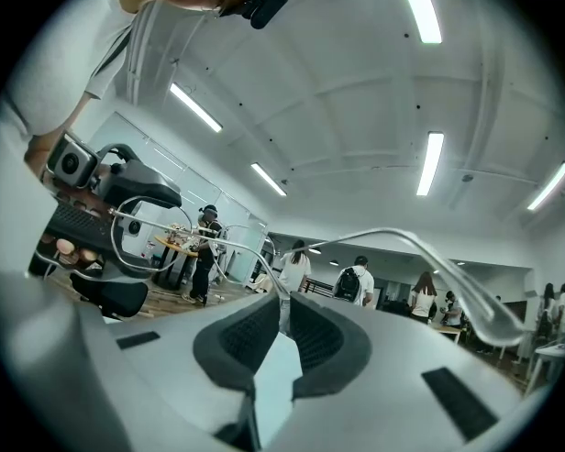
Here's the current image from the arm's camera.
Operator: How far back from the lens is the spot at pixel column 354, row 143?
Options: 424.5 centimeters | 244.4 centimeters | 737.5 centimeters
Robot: 244.4 centimeters
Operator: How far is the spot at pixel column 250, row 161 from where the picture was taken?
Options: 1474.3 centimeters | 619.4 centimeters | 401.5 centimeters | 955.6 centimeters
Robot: 401.5 centimeters
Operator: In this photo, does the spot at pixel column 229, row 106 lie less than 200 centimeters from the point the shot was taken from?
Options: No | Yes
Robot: No
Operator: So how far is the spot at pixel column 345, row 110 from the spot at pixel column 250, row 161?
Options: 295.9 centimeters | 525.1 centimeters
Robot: 295.9 centimeters
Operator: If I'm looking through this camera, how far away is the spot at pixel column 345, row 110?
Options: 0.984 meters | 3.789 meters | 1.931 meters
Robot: 1.931 meters
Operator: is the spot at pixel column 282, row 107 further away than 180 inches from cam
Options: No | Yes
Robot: No
